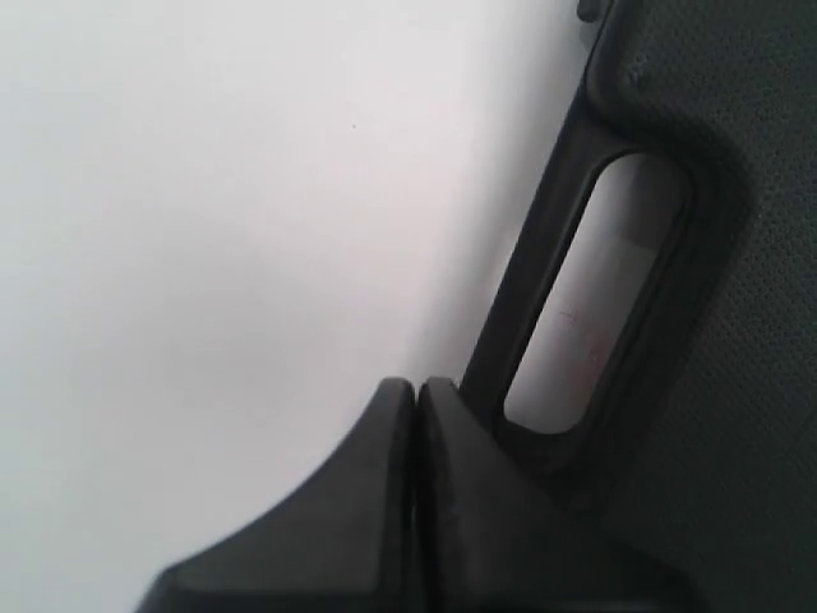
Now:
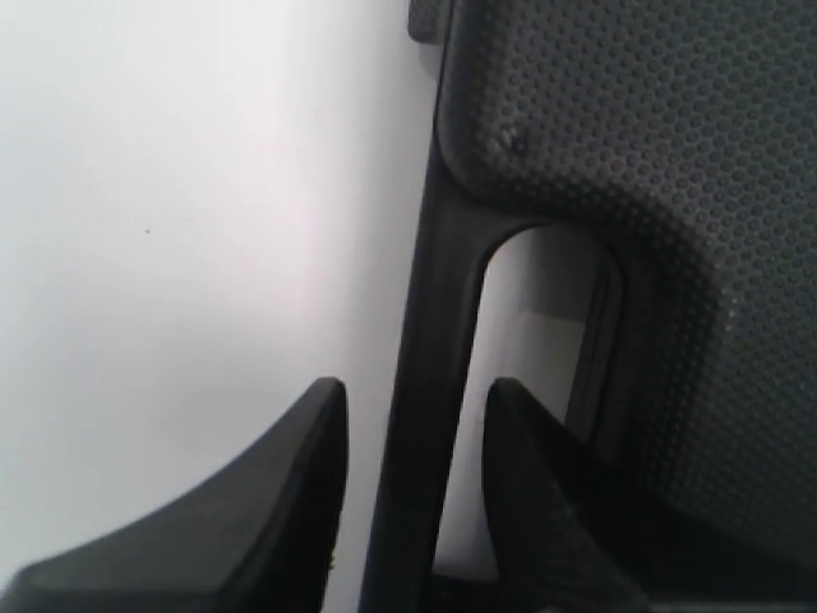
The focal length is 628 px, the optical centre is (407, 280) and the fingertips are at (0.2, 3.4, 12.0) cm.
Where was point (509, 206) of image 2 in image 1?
[625, 126]
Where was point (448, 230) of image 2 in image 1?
[577, 143]
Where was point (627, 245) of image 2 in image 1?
[701, 167]
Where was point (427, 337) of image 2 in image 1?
[543, 219]
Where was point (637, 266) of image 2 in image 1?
[705, 184]
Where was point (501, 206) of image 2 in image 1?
[619, 127]
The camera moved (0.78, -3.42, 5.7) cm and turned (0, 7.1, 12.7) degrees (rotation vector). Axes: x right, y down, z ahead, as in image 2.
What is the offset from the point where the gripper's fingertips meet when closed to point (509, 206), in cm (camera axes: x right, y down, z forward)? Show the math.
In image 1: (625, 126)
Lens distortion: small
With the camera's turn undone = (625, 126) rotated by (0, -7.1, -12.7) degrees = (504, 96)
Parallax in y = 96 - 206 = -110 px
Pixels from centre = 96 - 280 = -184 px
Depth = (focal length · move down - pixels from centre · move ahead) / parallax = (628 · (-3.42) - (-184) · 5.7) / (-110) = (-2147.76 - (-1048.8)) / (-110) = -1098.96 / (-110) = 10.0 cm
Right of the camera = (x - centre x) · depth / focal length = (509 - 407) · 10.0 / 628 = 1.6 cm
Down from the camera = (y - centre y) · depth / focal length = (206 - 280) · 10.0 / 628 = -1.2 cm
Offset = (right, down, depth) - fingertips = (1.6, -1.2, 10.0) - (0.2, 3.4, 12.0) = (1.4, -4.6, -2.0) cm
Between the fingers? no
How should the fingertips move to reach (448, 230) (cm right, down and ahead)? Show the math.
In image 1: (577, 143)
Lens distortion: small
With the camera's turn undone = (577, 143) rotated by (0, -7.1, -12.7) degrees = (463, 121)
Parallax in y = 121 - 230 = -109 px
Pixels from centre = 121 - 280 = -159 px
Depth = (focal length · move down - pixels from centre · move ahead) / parallax = (628 · (-3.42) - (-159) · 5.7) / (-109) = (-2147.76 - (-906.3)) / (-109) = -1241.46 / (-109) = 11.4 cm
Right of the camera = (x - centre x) · depth / focal length = (448 - 407) · 11.4 / 628 = 0.7 cm
Down from the camera = (y - centre y) · depth / focal length = (230 - 280) · 11.4 / 628 = -0.9 cm
Offset = (right, down, depth) - fingertips = (0.7, -0.9, 11.4) - (0.2, 3.4, 12.0) = (0.5, -4.3, -0.6) cm
Between the fingers? no
